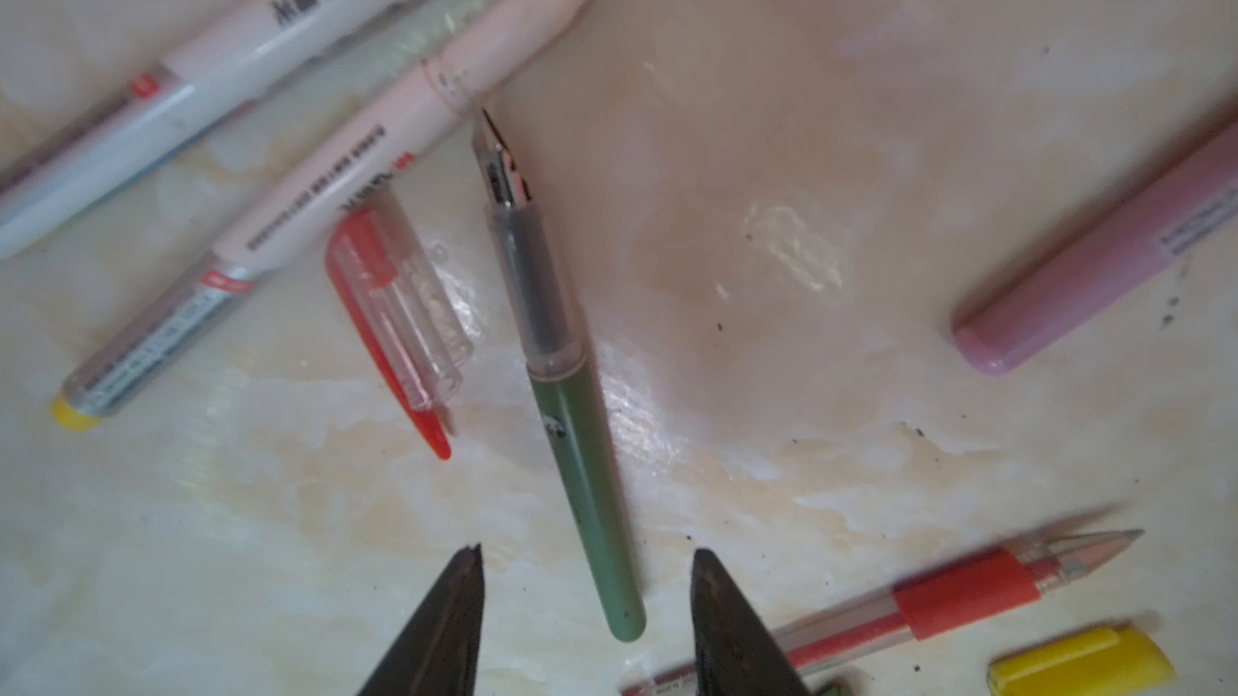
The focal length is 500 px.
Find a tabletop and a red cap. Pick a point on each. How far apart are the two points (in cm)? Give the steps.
Tabletop: pixel (804, 80), depth ≈ 7.9 cm
Red cap: pixel (398, 311), depth ≈ 9.4 cm
Gap in the image plane ≈ 7.9 cm
Depth gap = 9.4 - 7.9 = 1.5 cm
Distance = √(gap in the image plane² + depth gap²) = √(7.9² + 1.5²) = 8.0 cm
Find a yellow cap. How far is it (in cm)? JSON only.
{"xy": [1082, 676], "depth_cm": 13.3}
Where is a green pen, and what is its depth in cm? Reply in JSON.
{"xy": [579, 465], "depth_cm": 10.1}
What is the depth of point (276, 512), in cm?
12.0
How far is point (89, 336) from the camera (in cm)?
9.9
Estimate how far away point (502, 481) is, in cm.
11.5
